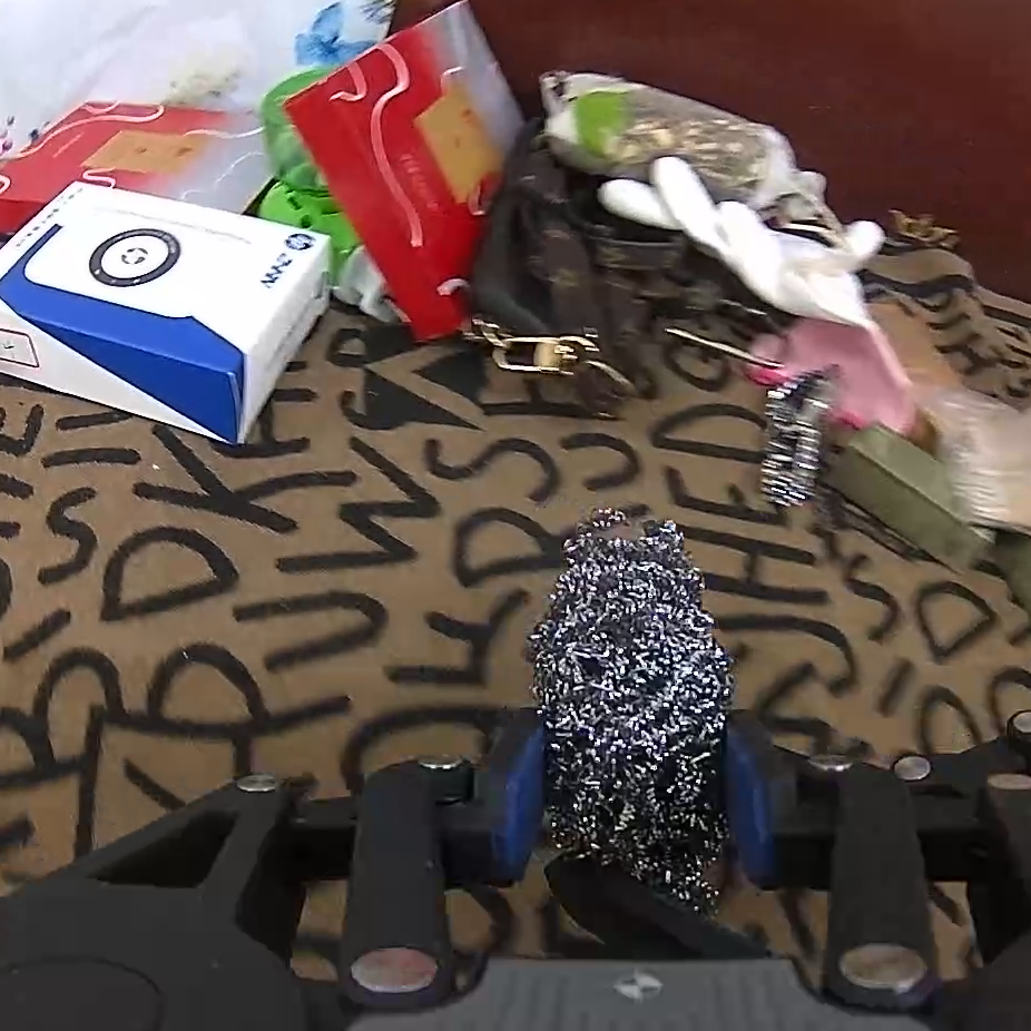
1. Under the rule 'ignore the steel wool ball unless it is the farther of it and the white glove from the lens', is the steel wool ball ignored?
Yes.
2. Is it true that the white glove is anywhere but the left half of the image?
Yes.
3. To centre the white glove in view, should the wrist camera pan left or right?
Right.
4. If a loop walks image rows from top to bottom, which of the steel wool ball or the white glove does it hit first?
The white glove.
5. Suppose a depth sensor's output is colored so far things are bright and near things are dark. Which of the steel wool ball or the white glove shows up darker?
The steel wool ball.
